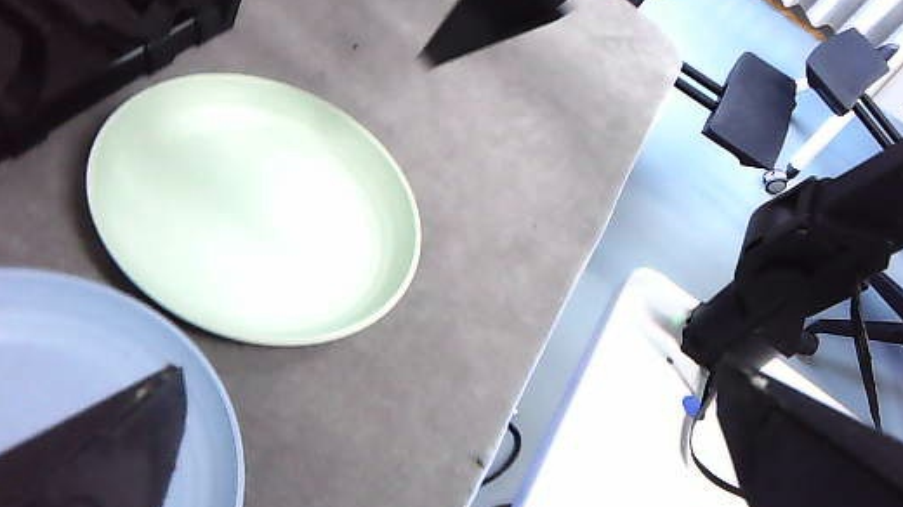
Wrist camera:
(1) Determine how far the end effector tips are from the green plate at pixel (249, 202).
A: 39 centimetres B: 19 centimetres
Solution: A
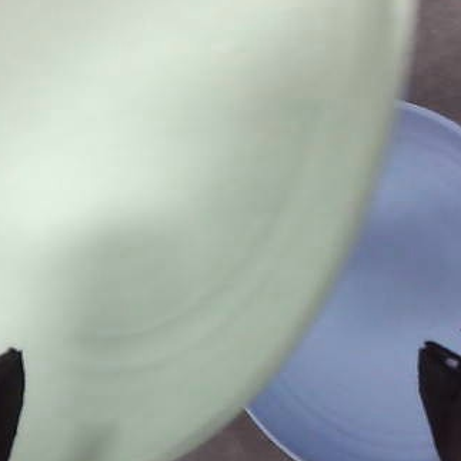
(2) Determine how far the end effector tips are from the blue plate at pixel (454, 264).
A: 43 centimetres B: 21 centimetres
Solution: B
